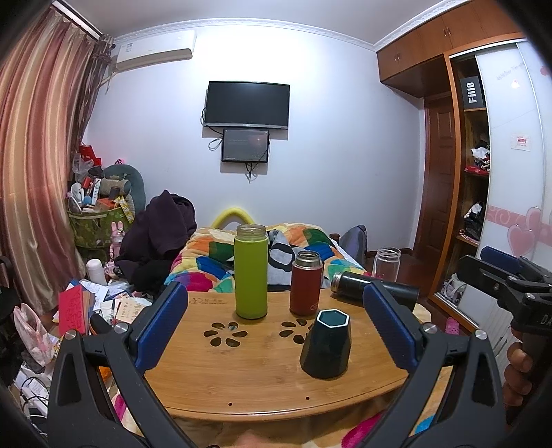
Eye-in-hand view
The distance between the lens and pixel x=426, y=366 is 4.4 cm.
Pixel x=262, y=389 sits 21.7 cm from the camera.
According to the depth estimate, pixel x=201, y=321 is 36.2 cm from the camera.
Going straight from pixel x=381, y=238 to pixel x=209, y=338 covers 237.6 cm.
